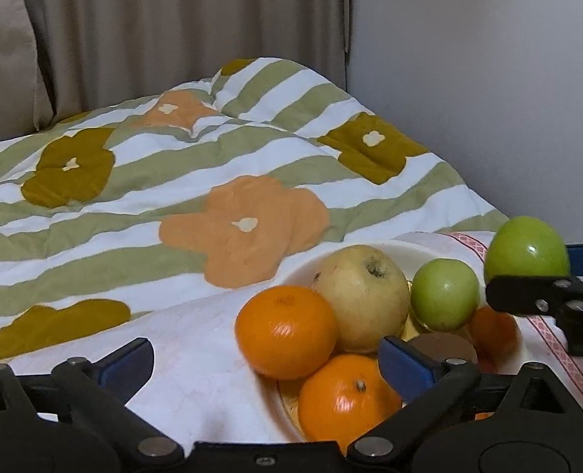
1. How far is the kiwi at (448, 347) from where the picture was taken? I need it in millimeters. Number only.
189
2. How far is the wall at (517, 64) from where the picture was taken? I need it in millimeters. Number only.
642
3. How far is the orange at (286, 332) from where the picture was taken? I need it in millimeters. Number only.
190
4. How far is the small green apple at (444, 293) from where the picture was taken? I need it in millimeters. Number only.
237
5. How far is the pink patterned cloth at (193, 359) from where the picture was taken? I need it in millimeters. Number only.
247
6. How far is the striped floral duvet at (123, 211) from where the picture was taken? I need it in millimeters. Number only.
640
